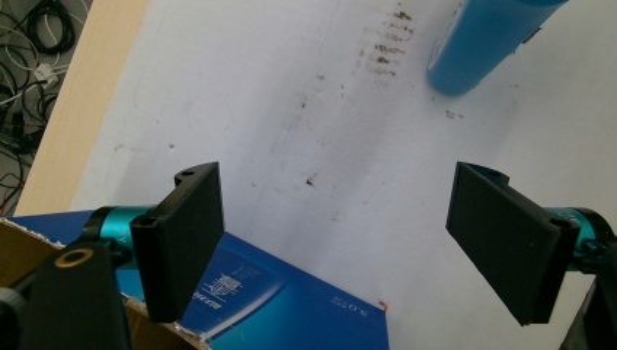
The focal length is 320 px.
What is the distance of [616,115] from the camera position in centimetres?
26.5

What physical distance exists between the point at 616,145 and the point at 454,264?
167 mm

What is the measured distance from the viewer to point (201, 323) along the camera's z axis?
0.17 meters

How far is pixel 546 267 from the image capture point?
66mm

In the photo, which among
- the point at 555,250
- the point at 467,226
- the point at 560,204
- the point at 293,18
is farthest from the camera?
the point at 293,18

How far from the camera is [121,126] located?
1.144ft

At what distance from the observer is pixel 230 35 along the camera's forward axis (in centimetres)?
32.8

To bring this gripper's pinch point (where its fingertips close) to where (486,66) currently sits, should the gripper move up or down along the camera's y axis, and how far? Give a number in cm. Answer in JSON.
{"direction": "up", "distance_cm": 8.0}

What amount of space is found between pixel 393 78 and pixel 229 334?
25.1cm

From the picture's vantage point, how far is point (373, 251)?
0.30 meters

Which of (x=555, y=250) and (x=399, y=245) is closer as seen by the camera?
(x=555, y=250)

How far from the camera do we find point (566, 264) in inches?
2.60

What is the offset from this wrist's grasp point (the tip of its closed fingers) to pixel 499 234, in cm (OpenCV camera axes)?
(3.9, 0.9, -3.1)

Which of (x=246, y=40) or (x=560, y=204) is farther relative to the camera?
(x=246, y=40)

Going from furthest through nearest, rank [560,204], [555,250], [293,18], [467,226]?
[293,18]
[560,204]
[467,226]
[555,250]

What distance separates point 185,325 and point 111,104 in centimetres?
29.4

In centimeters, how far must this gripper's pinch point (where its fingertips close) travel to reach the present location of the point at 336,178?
19.2

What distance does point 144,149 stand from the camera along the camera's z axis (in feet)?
1.12

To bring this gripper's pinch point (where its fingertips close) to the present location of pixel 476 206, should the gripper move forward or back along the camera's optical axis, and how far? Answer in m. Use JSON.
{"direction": "back", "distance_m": 0.020}

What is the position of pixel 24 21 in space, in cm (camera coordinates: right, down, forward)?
(-108.4, -58.5, 120.2)

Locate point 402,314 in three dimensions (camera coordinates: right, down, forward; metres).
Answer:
(0.088, 0.129, 0.290)

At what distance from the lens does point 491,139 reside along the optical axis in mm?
280

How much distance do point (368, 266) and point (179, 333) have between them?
0.611 ft

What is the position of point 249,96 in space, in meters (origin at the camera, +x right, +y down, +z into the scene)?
(-0.059, -0.079, 0.322)

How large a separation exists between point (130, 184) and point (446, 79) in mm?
333

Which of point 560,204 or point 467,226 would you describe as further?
point 560,204

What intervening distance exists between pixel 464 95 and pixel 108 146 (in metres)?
0.38
